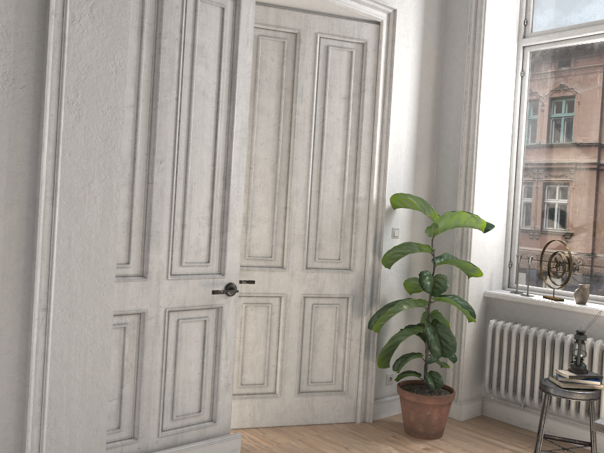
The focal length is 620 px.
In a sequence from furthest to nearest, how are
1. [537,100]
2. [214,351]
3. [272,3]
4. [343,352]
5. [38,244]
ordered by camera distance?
[537,100] > [343,352] > [272,3] > [214,351] > [38,244]

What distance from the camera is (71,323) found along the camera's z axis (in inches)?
118

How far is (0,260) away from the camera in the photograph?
2.76 meters

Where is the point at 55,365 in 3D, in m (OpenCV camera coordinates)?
(-1.17, 0.66, 2.95)

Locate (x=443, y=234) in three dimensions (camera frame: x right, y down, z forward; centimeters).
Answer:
(108, 6, 475)

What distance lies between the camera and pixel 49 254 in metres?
2.90

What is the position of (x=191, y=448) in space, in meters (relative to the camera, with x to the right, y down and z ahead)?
(-0.61, 1.23, 3.45)

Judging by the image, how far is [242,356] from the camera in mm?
4139

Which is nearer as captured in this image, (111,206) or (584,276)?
(111,206)

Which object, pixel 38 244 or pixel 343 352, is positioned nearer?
pixel 38 244

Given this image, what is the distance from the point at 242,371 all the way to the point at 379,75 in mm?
2235

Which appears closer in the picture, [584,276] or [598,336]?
[598,336]

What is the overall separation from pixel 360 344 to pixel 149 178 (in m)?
1.98

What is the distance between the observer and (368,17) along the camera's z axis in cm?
426

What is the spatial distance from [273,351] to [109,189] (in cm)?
171

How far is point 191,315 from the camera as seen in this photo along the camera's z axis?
3485 millimetres

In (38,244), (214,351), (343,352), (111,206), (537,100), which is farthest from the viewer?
(537,100)

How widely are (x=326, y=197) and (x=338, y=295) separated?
0.68 m

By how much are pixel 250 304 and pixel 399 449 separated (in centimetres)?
132

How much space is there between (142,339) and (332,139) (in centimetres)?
188

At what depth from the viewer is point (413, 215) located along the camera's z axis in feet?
15.3

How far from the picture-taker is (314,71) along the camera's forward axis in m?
4.19

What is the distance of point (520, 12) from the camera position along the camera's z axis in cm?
481
